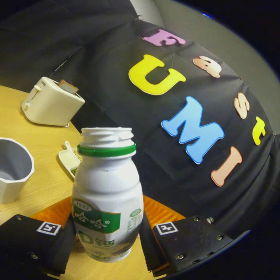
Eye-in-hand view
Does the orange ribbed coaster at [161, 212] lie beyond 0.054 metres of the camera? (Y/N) Y
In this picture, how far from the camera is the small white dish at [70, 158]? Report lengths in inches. 14.1 inches
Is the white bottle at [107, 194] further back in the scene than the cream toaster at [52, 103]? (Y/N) N
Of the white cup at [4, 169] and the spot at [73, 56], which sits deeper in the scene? The spot at [73, 56]
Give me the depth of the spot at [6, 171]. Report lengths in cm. 12.3 centimetres
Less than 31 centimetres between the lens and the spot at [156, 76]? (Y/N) N
